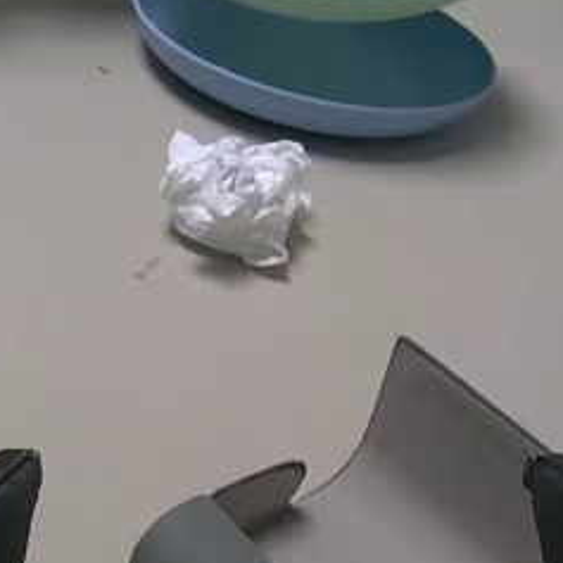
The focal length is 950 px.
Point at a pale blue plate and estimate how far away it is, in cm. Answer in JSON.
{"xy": [314, 65], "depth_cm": 48.8}
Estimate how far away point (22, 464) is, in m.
0.118
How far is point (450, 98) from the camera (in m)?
0.465
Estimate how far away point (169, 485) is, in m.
0.262
